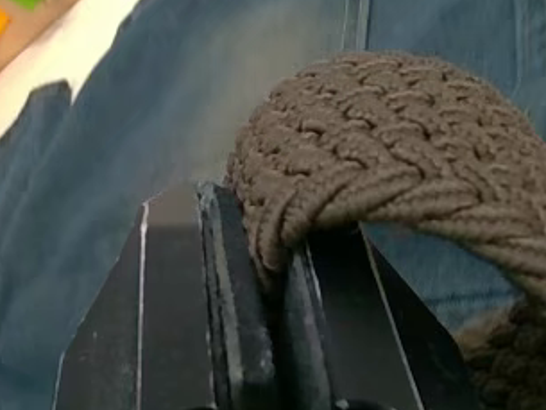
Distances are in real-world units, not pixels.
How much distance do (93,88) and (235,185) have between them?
328 millimetres

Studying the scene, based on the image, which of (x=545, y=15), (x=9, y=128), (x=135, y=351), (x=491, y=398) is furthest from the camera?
(x=9, y=128)

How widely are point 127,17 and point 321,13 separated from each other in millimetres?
166

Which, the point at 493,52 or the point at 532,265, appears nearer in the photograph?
the point at 532,265

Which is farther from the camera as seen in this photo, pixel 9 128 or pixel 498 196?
pixel 9 128

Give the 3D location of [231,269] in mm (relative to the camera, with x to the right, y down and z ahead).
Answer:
(-4, 6, 70)

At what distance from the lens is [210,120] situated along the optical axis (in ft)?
0.985

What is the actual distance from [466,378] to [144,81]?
0.316m

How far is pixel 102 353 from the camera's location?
0.207 feet

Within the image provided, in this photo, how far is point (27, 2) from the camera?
1.729 feet

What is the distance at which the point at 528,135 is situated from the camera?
76 millimetres

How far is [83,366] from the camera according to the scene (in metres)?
0.063

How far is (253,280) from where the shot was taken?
0.070m

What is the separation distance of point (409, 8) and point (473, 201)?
18.7cm

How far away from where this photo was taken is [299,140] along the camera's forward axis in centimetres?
7.7

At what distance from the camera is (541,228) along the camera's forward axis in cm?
6.8

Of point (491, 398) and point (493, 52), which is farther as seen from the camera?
point (493, 52)

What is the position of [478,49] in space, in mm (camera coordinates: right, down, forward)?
(59, -46, 208)

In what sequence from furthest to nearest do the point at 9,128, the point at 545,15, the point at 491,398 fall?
1. the point at 9,128
2. the point at 545,15
3. the point at 491,398

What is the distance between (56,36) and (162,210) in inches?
19.19

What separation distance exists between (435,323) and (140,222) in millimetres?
32

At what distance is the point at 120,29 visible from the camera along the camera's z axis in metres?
0.402

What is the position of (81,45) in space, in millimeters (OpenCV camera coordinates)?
(-133, -111, 471)
